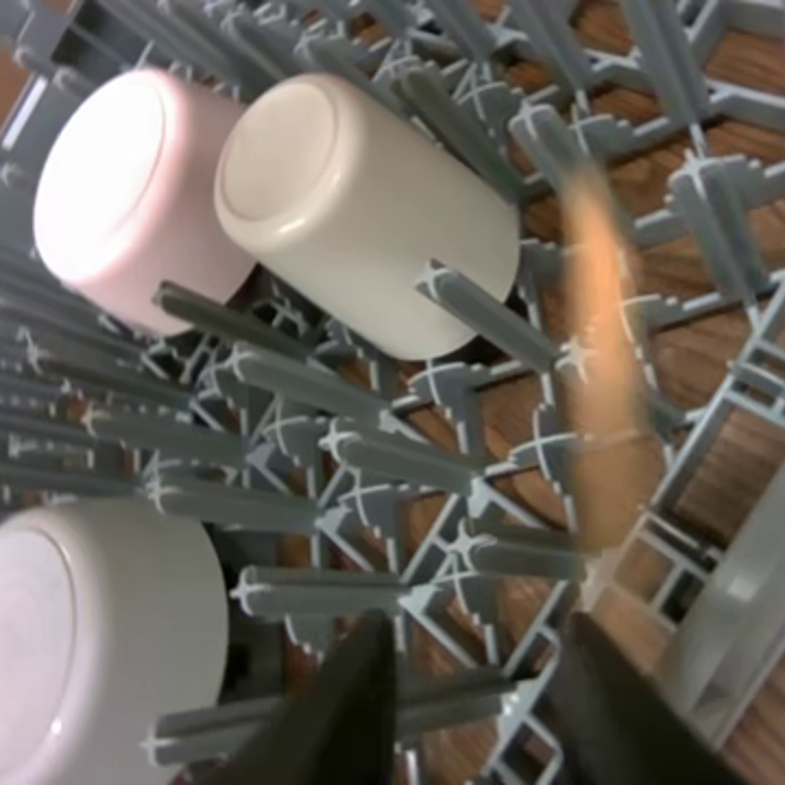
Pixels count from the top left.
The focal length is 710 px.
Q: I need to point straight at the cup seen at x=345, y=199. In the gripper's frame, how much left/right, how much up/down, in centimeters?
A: You'd move 3.5 cm to the left and 3.8 cm up.
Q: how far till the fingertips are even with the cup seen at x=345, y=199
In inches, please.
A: Close to 4.9 in.
